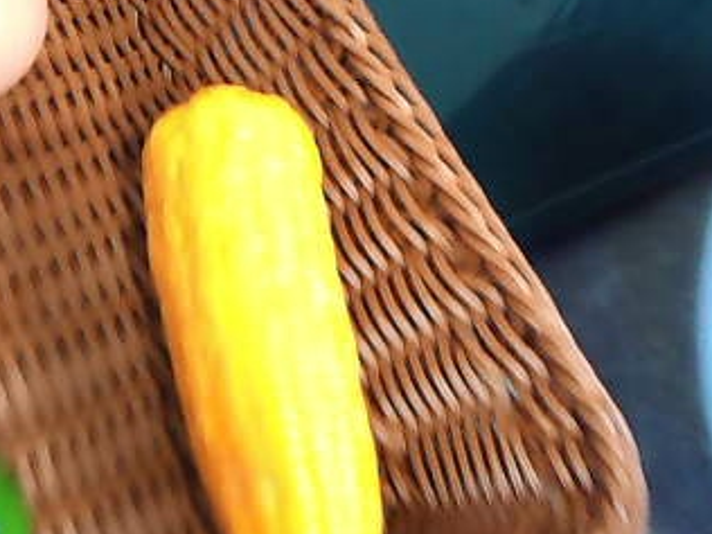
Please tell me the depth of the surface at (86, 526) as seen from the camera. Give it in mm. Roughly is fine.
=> 244
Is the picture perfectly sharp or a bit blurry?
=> A bit blurry.
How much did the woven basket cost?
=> The photo doesn't show the basket's price, so I can't tell.
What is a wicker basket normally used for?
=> It is normally used for holding or carrying things such as food or household items.
